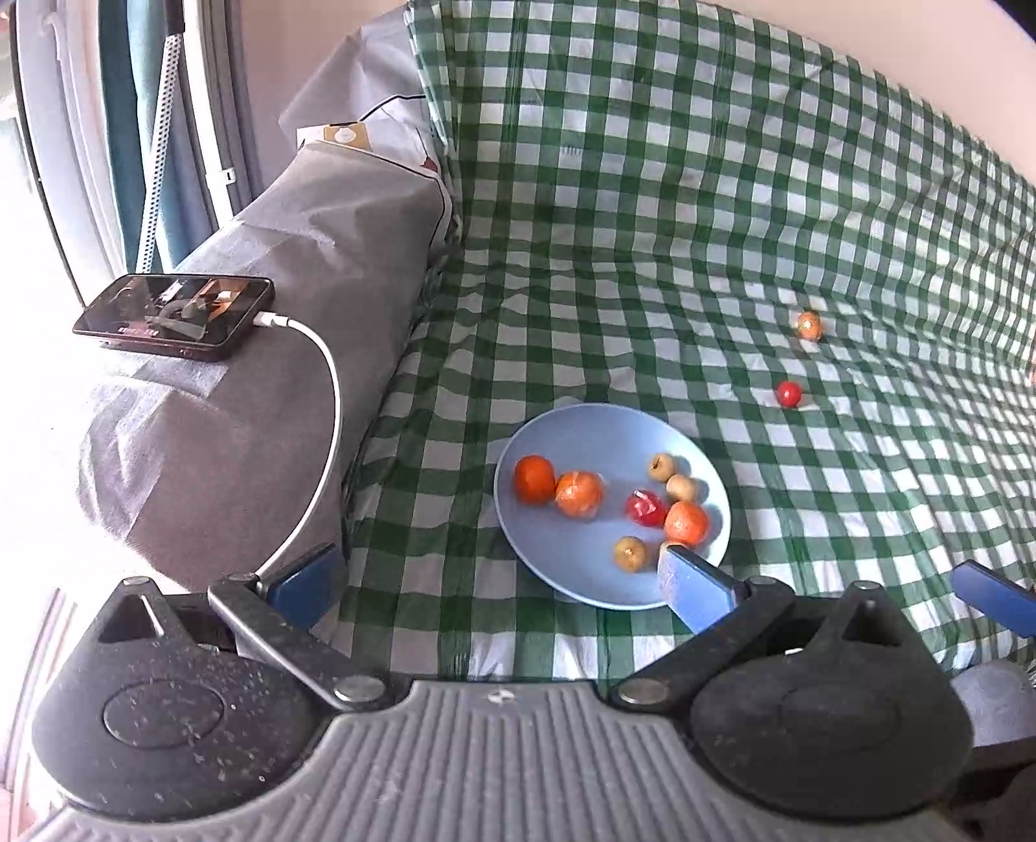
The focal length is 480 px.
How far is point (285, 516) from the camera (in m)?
0.246
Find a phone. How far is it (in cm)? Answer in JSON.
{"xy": [195, 317], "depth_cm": 25.2}
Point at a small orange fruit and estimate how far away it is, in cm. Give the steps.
Location: (534, 471)
Edges: (533, 455), (533, 504)
Span in the image = 504 - 455 = 49 px
Physical span ~ 3.8 cm
Distance = focal length * physical span / span in the image = 480 * 3.8 / 49 = 37.2 cm
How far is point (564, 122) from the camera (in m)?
0.563
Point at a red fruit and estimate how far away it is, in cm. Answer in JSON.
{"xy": [645, 507], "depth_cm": 36.1}
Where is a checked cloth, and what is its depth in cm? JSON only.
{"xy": [667, 179], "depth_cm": 60.2}
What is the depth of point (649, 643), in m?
0.313
